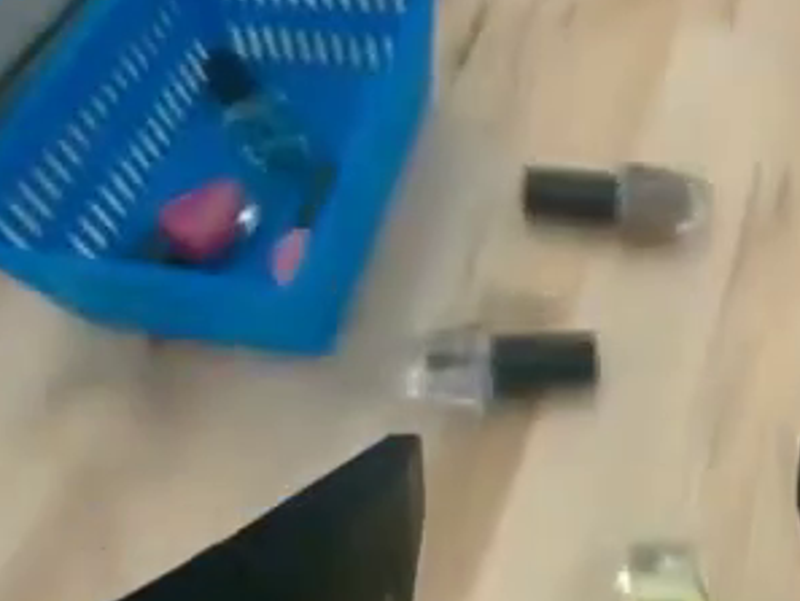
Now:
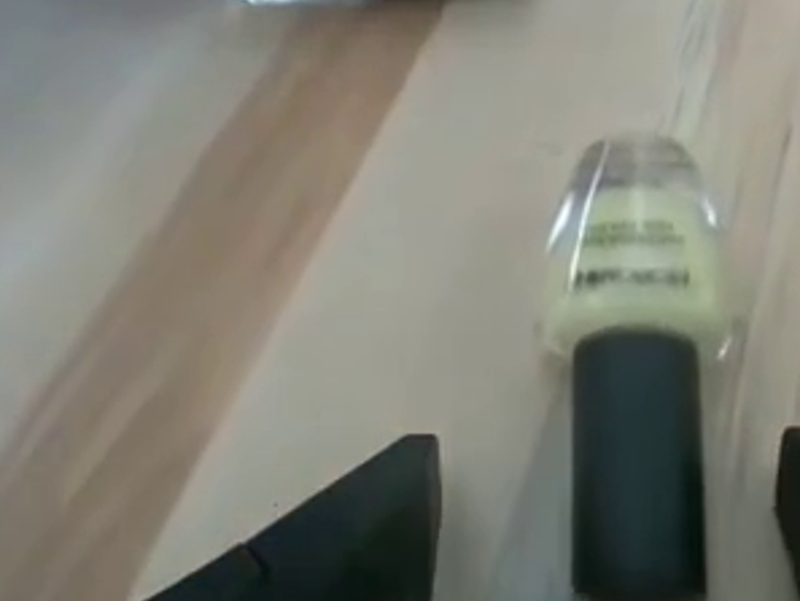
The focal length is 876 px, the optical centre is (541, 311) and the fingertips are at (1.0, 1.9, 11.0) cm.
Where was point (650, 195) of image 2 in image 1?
[674, 578]
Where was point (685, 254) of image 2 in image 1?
out of view
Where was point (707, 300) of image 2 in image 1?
out of view
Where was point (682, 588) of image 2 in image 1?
out of view
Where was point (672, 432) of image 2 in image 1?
out of view
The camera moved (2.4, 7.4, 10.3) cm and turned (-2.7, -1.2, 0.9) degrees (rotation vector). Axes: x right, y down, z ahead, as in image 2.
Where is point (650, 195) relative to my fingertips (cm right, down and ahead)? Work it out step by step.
Match in image 1: (674, 578)
Lens distortion: small
With the camera's turn undone = (674, 578) rotated by (2.7, 1.2, -0.9) degrees = (695, 532)
Disparity in y = 532 - 195 = 337 px
Pixels from centre = 532 - 311 = 221 px
Depth = (focal length × move down - pixels from centre × move ahead) / disparity = (876 × 7.4 - 221 × 10.3) / 337 = (6482.4 - 2276.3) / 337 = 4206.1 / 337 = 12.5 cm
Right of the camera = (x - centre x) × depth / focal length = (650 - 541) × 12.5 / 876 = 1.6 cm
Down from the camera = (y - centre y) × depth / focal length = (195 - 311) × 12.5 / 876 = -1.7 cm
From the fingertips = (right, down, depth) - fingertips = (1.6, -1.7, 12.5) - (1.0, 1.9, 11.0) = (0.6, -3.6, 1.5) cm
Between the fingers? no
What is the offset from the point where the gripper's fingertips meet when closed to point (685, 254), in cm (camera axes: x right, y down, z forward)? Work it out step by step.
Match in image 1: out of view, so can't triangulate
Estimated depth ≈ 11.9 cm
Right of the camera = (x - centre x) × depth / focal length = (685 - 541) × 11.9 / 876 = 2.0 cm
Down from the camera = (y - centre y) × depth / focal length = (254 - 311) × 11.9 / 876 = -0.8 cm
From the fingertips = (right, down, depth) - fingertips = (2.0, -0.8, 11.9) - (1.0, 1.9, 11.0) = (1.0, -2.7, 0.9) cm
Between the fingers? no
